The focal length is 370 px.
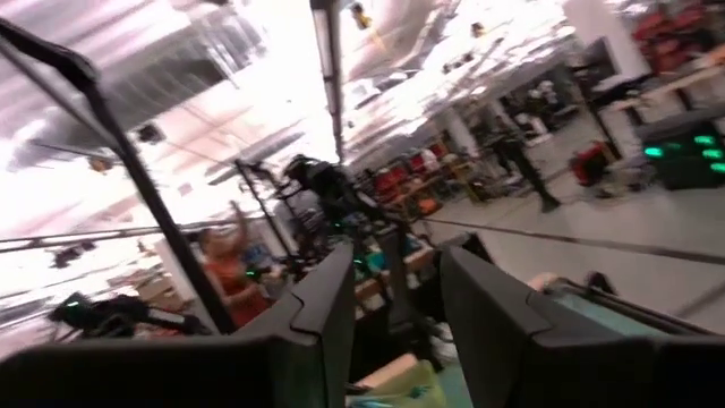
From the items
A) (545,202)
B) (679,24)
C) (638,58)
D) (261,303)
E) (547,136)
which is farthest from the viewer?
(547,136)

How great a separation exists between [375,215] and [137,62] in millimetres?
2531

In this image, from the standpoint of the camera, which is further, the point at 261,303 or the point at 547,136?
the point at 547,136

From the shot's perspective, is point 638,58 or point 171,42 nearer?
point 171,42

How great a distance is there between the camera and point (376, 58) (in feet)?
14.590

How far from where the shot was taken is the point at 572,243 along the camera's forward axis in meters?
3.214

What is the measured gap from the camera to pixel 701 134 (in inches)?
107.54

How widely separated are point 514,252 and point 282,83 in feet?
9.719

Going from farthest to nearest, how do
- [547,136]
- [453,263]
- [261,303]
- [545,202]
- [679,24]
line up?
[547,136], [545,202], [679,24], [261,303], [453,263]

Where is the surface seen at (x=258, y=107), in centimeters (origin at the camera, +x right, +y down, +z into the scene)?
(-112.4, -104.1, 403.6)

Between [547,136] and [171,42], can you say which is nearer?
[171,42]

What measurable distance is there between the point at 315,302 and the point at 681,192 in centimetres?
394.0

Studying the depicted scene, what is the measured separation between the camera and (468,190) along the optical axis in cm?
538.4

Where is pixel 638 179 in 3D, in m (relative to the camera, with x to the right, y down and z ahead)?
(2.681, -0.212, 3.514)

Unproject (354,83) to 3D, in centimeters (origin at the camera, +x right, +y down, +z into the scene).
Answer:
(-9.3, -158.1, 490.0)

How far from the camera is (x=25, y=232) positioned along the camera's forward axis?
12.941ft

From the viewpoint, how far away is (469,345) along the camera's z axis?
0.276ft

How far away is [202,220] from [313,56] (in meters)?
2.482

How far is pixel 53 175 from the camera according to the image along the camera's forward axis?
346.0 cm

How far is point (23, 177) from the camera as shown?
130.16 inches

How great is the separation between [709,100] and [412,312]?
148.41 inches

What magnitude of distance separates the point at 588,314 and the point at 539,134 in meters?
4.815

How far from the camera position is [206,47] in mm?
2803
